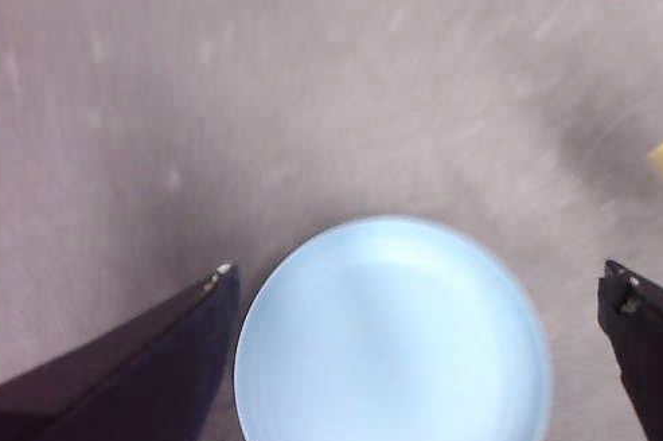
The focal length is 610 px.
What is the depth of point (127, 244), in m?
0.431
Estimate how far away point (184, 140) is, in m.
0.490
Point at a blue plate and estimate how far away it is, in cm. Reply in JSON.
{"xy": [393, 365], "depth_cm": 41.5}
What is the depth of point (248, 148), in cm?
49.8
